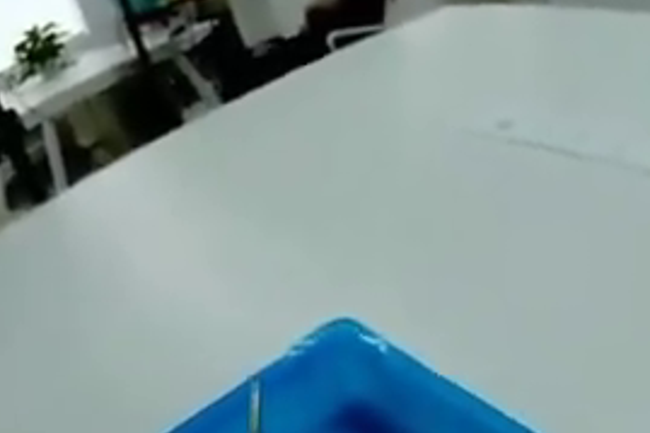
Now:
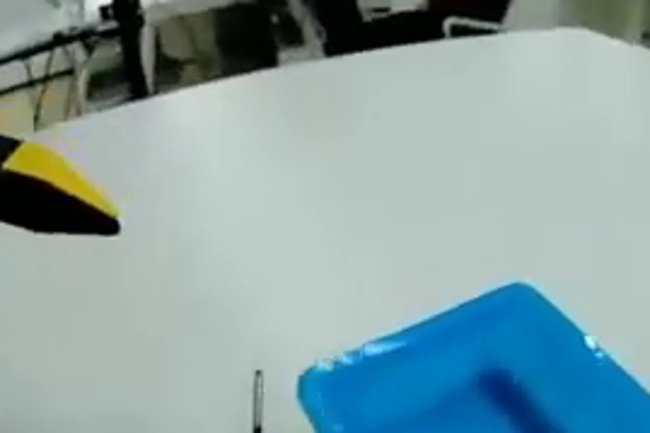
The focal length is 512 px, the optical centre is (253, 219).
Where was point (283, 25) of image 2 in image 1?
[178, 84]
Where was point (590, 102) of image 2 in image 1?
[457, 82]
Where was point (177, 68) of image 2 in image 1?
[87, 155]
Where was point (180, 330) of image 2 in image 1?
[71, 431]
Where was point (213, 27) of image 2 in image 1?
[111, 106]
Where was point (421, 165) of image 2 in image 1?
[282, 207]
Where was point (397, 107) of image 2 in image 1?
[261, 151]
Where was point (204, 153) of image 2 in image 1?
[85, 251]
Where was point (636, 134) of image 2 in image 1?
[507, 99]
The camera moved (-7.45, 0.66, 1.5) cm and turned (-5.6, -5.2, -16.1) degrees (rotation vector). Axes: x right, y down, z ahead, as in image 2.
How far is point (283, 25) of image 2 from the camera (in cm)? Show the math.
In image 1: (178, 84)
Lens distortion: too large to triangulate
Depth by eye ≈ 233.5 cm
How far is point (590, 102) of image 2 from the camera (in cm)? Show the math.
In image 1: (457, 82)
Lens distortion: too large to triangulate
Depth by eye ≈ 54.3 cm
